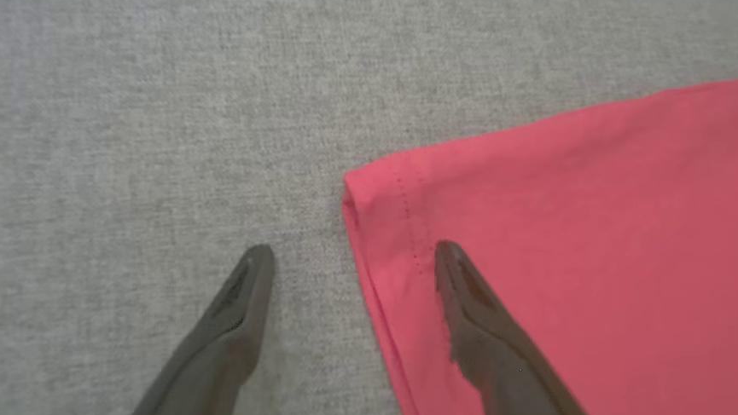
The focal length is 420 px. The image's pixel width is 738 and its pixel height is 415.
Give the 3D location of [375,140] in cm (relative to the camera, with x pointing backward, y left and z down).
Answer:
(-11.4, -0.2, -1.8)

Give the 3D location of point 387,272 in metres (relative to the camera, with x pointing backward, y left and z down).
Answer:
(-0.106, -0.005, 0.017)

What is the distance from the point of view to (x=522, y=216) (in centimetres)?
11.9

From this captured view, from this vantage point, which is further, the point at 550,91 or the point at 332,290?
the point at 550,91

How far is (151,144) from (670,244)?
5.94 inches

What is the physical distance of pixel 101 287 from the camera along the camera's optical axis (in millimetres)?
91

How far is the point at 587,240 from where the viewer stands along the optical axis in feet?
0.400

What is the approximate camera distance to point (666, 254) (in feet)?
0.419

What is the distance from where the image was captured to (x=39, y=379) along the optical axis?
85 millimetres

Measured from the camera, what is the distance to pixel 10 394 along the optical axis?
8.3 cm

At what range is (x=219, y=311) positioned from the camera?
8.1cm

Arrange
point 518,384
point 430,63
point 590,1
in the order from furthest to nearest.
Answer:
point 590,1
point 430,63
point 518,384

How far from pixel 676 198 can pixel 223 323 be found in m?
0.139

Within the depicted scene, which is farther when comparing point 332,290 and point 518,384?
point 332,290

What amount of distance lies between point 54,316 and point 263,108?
0.069 m

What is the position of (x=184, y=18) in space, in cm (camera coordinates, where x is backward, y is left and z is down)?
(-11.0, 4.9, -5.1)

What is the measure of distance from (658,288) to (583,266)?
0.026 metres

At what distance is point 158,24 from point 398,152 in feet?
0.237

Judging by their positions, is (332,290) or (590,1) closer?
(332,290)

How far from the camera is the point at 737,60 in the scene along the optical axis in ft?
0.512

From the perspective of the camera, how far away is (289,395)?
96mm

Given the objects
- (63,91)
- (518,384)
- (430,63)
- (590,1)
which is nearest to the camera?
(518,384)

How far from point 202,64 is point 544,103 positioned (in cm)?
10.0
